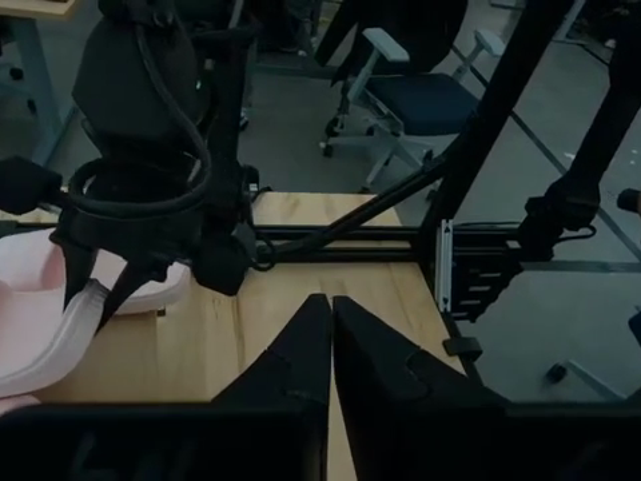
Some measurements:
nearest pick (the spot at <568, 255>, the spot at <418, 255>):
spot at <418, 255>
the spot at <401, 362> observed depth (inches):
3
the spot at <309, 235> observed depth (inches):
29
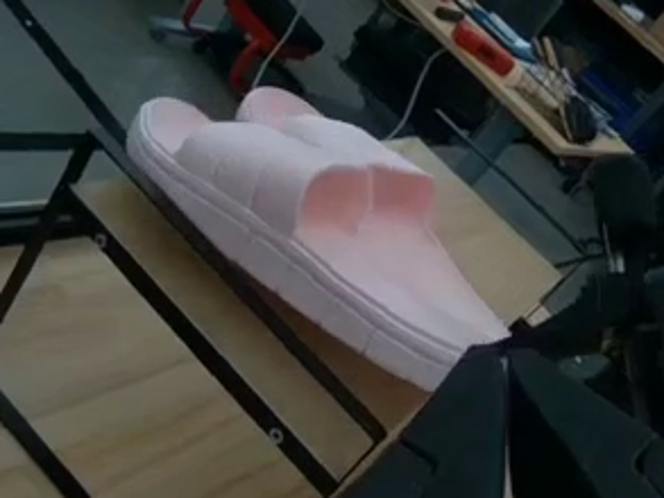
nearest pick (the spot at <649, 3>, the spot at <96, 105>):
spot at <96, 105>
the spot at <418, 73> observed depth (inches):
105
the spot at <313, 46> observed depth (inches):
119
